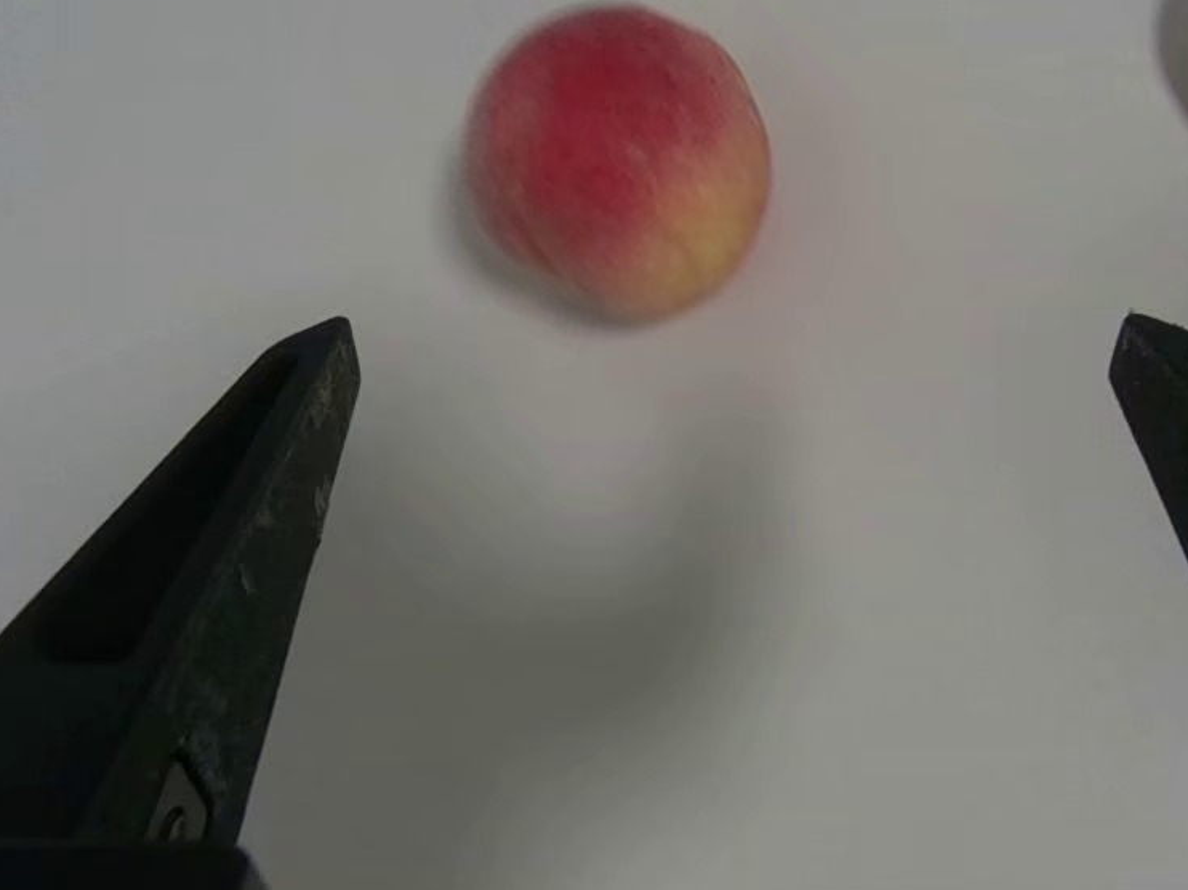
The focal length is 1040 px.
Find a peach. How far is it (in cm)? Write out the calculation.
Pixel: (617, 144)
Edge pixels: (488, 74), (754, 234)
Span in the image = sqrt((754 - 488)^2 + (234 - 74)^2) = 310 px
True span ≈ 7.0 cm
Distance = focal length * true span / span in the image = 1040 * 7.0 / 310 = 23.5 cm
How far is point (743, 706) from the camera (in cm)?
25.5
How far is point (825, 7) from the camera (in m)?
0.28
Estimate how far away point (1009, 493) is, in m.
0.25
